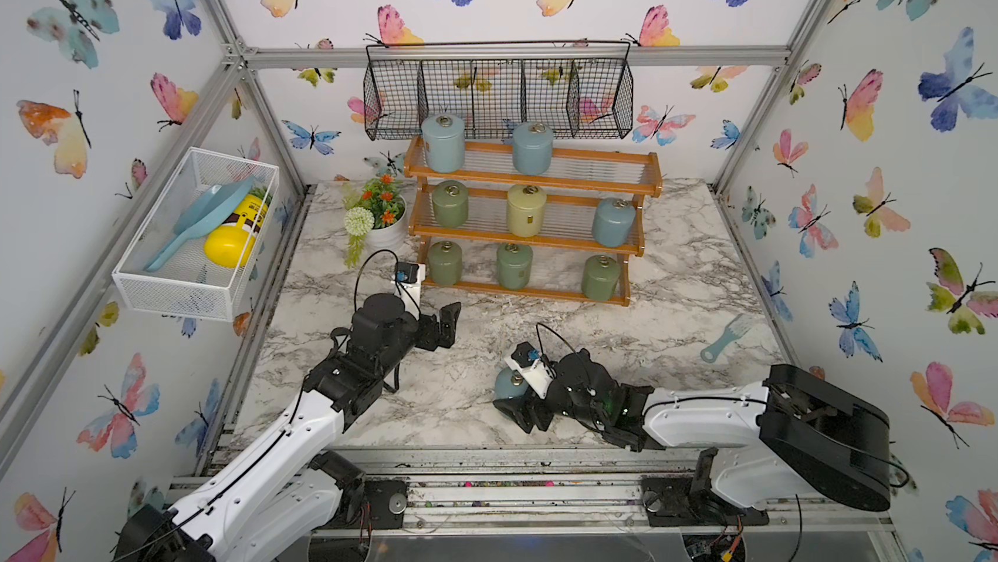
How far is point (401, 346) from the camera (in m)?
0.664
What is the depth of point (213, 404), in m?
0.897
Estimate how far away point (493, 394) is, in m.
0.878
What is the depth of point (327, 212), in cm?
118.5
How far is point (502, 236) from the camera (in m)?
0.927
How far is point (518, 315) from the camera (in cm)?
98.9
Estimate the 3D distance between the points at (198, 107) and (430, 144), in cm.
44.0
